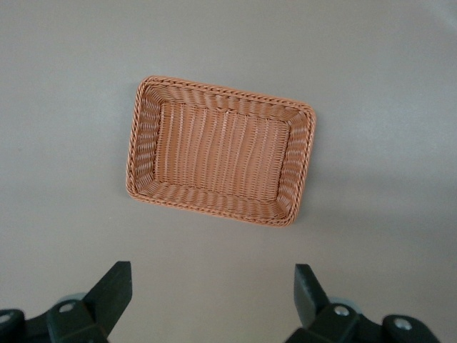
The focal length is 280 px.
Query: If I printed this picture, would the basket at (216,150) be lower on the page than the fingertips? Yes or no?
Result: no
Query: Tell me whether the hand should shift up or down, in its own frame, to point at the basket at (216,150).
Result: up
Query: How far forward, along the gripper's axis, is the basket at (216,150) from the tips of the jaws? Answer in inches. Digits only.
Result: 17.1
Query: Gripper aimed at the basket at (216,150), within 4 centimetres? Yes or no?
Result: no
